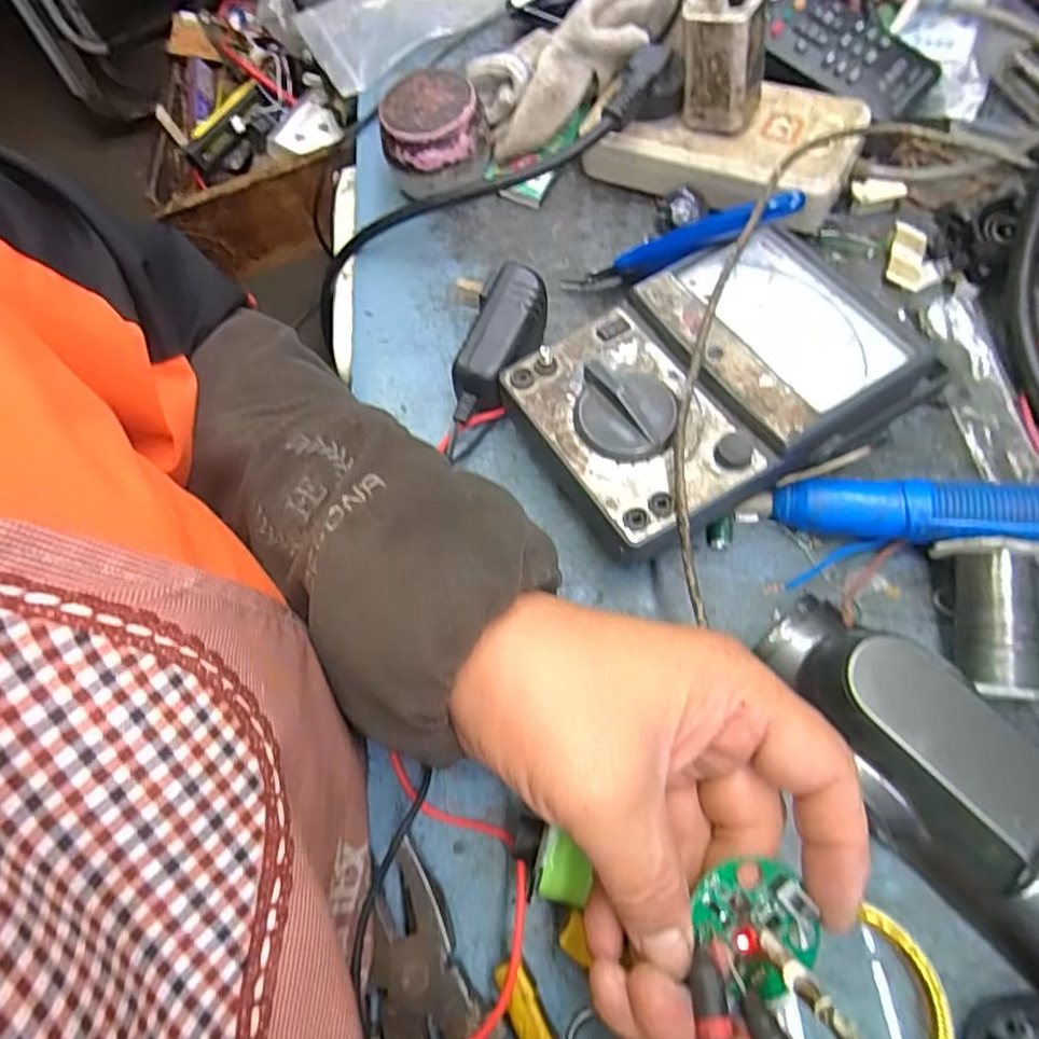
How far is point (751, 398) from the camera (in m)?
0.295
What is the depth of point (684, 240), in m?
0.335
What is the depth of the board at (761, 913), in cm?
19.9
